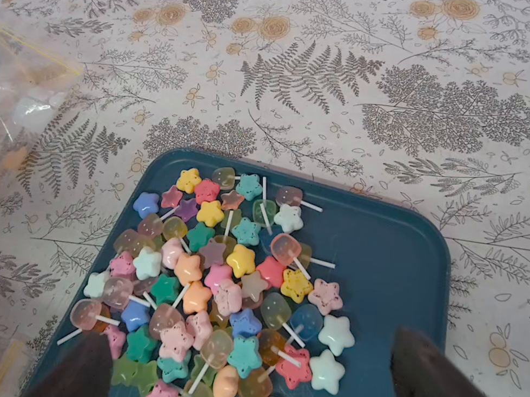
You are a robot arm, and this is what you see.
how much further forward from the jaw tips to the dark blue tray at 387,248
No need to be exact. Around 17 cm.
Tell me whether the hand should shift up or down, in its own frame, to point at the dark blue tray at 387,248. Down.
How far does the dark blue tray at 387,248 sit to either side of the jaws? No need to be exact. Right by 11 cm.
